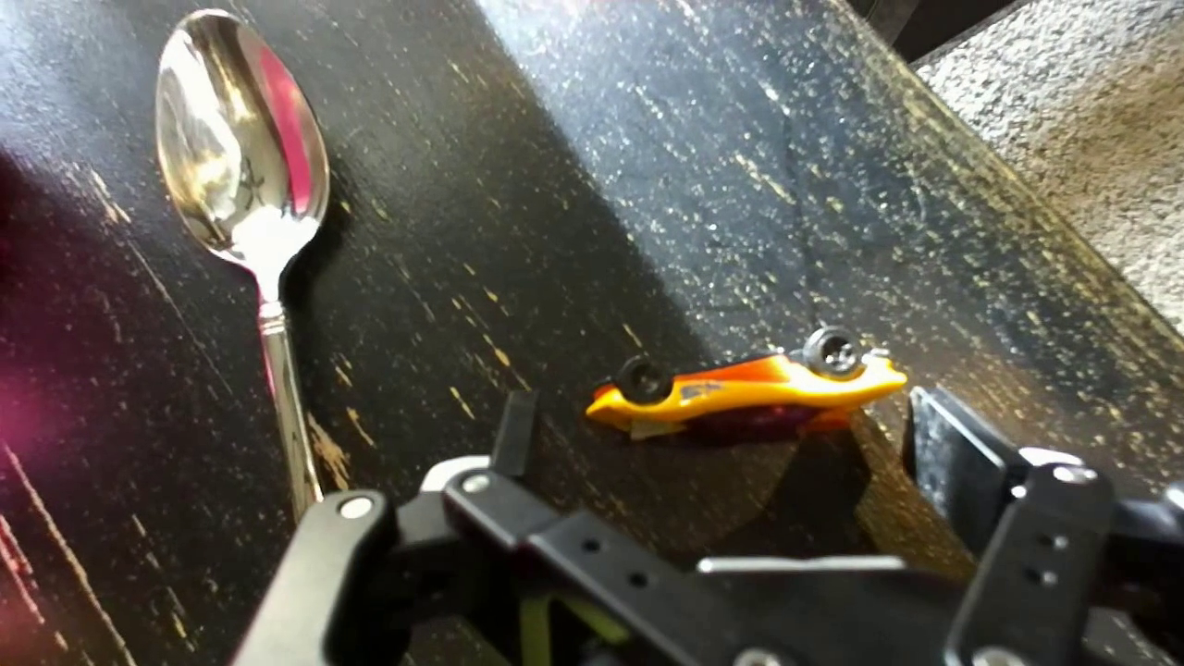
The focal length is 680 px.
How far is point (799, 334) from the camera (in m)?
0.187
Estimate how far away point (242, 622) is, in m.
0.163
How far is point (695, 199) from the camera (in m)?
0.197
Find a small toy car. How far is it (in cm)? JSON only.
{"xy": [779, 394], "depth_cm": 15.3}
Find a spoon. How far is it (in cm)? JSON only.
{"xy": [240, 146], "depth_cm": 17.8}
